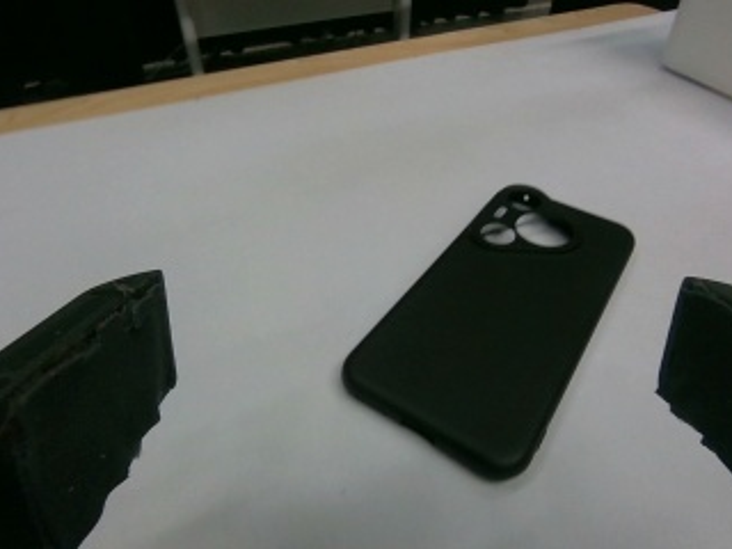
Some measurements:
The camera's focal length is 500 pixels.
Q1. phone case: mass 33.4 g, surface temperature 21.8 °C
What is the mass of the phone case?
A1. 33.4 g

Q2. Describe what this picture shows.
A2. A black phone case with camera cutouts lies on a white tabletop between two dark gripper fingers.

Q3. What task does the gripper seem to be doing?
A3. Reaching to pick something up

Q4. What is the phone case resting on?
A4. The phone case is lying on a white surface.

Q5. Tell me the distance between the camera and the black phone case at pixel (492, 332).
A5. 206 mm

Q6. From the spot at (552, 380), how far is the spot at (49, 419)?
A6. 172 mm

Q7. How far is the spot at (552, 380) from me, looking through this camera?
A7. 190 mm

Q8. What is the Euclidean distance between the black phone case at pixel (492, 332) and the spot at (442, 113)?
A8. 224 mm

